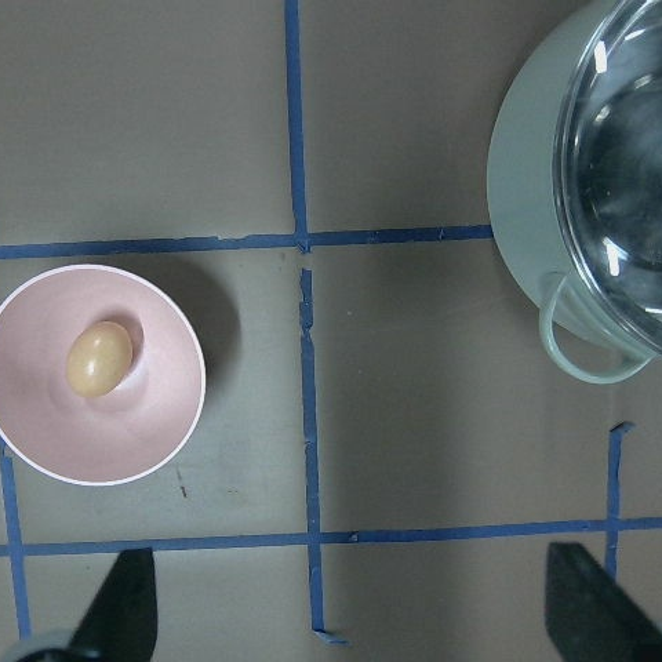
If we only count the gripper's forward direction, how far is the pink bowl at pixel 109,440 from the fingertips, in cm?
30.3
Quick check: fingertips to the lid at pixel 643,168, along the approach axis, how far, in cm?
28.4
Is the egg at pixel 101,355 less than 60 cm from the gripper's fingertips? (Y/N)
Y.
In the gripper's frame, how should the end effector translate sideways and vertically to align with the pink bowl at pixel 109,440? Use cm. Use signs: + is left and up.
(15.1, -5.6)
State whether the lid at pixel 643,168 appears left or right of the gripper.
right
